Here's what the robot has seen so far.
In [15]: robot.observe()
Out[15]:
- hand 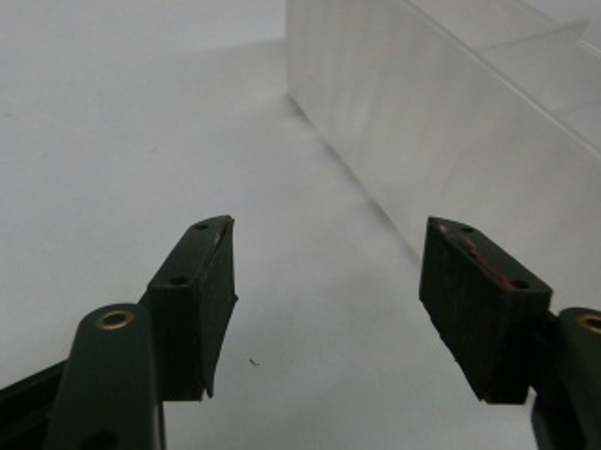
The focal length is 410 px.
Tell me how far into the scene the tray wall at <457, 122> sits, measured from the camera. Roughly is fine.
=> 13 centimetres
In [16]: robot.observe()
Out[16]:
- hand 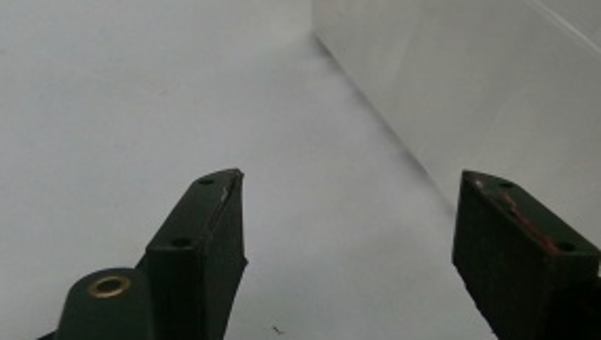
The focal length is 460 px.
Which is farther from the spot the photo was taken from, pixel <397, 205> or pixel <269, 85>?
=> pixel <269, 85>
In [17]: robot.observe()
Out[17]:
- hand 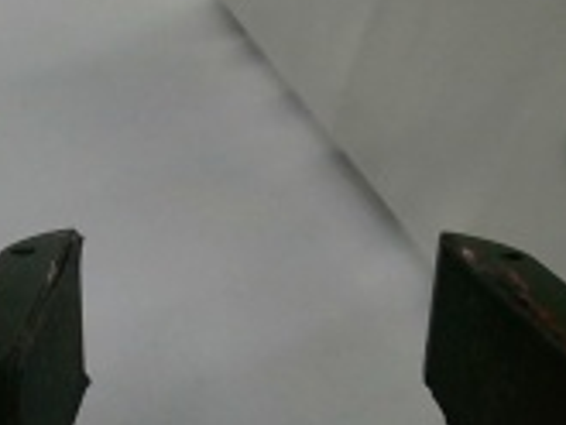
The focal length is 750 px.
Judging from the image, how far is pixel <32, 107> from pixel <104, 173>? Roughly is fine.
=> 3 centimetres
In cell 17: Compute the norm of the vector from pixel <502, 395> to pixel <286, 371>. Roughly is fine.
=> 9 centimetres
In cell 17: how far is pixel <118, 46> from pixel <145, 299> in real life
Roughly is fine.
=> 9 centimetres
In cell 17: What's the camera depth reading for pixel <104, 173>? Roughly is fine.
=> 19 centimetres
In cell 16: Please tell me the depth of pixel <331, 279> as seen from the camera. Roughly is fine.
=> 16 centimetres
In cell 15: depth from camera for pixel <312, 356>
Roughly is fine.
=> 15 centimetres
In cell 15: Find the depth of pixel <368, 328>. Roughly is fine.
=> 16 centimetres
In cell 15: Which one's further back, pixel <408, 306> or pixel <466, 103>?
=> pixel <408, 306>
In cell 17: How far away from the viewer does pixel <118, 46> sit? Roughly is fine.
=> 23 centimetres
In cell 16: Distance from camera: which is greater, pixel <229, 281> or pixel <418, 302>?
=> pixel <418, 302>
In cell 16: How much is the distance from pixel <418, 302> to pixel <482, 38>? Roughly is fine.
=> 9 centimetres
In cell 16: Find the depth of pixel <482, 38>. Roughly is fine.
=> 14 centimetres
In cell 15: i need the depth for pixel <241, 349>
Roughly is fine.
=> 15 centimetres
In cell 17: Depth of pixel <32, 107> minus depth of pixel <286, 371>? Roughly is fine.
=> 3 centimetres
